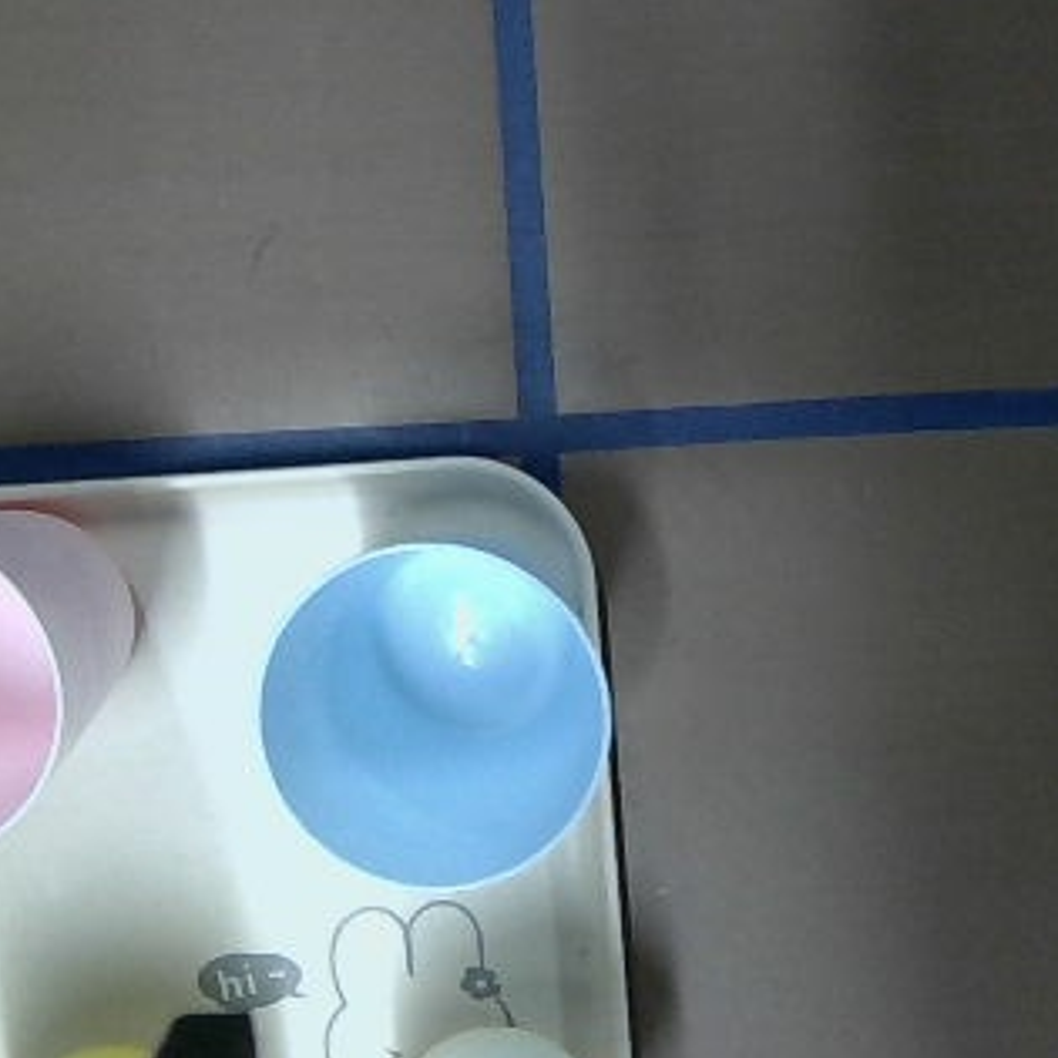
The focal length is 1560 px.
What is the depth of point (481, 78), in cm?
39.8
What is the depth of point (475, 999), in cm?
42.9
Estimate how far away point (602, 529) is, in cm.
41.4
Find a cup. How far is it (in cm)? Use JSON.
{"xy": [434, 696], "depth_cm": 41.6}
